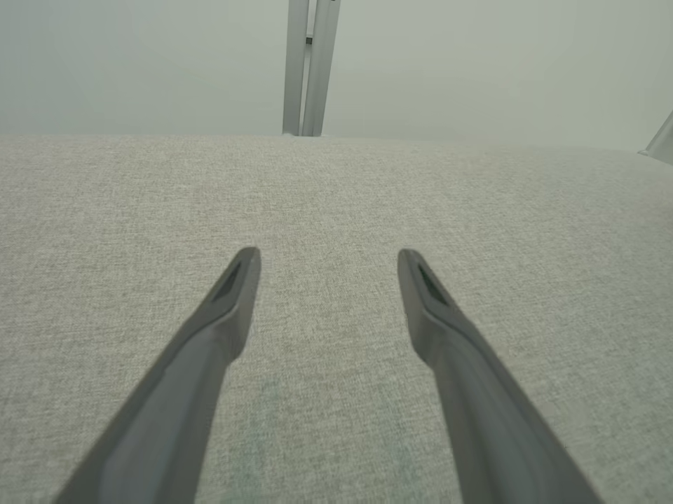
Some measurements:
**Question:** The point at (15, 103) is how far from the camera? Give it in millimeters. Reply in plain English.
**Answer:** The distance between the lens and the point at (15, 103) is 491 mm.

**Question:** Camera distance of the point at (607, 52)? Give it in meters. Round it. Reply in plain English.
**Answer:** The point at (607, 52) appears at a camera distance of 0.71 m.

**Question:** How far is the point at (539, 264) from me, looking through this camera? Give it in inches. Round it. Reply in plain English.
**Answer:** The camera sees the point at (539, 264) at a depth of 9 in.

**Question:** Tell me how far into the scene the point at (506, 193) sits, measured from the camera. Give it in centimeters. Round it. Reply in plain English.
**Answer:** The point at (506, 193) is at a depth of 30 cm.

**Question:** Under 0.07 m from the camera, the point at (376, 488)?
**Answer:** No

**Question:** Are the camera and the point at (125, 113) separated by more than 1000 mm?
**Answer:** No

